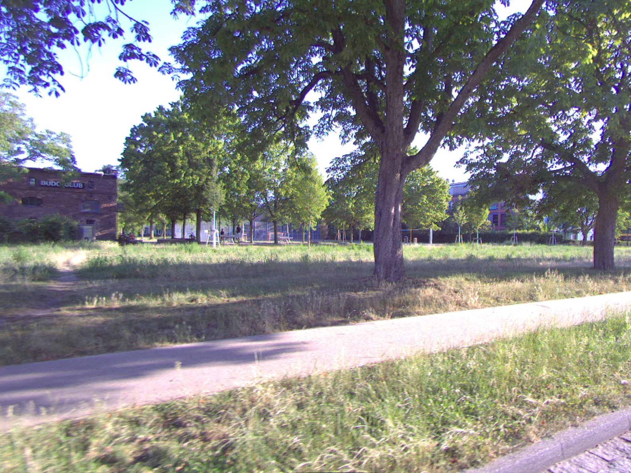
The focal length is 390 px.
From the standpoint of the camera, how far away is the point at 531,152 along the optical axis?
17.3m

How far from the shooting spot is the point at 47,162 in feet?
113

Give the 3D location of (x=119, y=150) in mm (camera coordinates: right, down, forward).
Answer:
(-15783, -6699, 32481)

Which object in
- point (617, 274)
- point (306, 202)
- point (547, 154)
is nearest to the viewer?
point (617, 274)

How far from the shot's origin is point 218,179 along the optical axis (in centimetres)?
2614

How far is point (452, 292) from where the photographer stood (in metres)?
8.25

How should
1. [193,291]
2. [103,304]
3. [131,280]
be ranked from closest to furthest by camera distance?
1. [103,304]
2. [193,291]
3. [131,280]

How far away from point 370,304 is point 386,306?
0.97ft

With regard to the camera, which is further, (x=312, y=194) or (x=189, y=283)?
(x=312, y=194)

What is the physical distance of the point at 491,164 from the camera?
49.5 ft

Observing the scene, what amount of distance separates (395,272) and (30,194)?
40.5 m

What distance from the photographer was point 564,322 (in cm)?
574

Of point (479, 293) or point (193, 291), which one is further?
point (479, 293)

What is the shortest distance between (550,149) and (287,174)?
68.7 feet

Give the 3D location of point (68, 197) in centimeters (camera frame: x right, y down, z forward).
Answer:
(-2371, -361, 3892)

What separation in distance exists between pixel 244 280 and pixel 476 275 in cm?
609

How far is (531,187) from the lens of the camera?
1477cm

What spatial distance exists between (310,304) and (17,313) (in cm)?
441

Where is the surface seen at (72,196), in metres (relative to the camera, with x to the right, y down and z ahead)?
(-23.40, -3.74, 39.06)

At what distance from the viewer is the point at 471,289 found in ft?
28.0

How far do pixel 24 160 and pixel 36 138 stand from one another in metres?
3.19

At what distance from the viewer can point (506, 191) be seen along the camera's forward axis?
56.9 feet

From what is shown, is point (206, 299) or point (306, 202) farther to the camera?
point (306, 202)
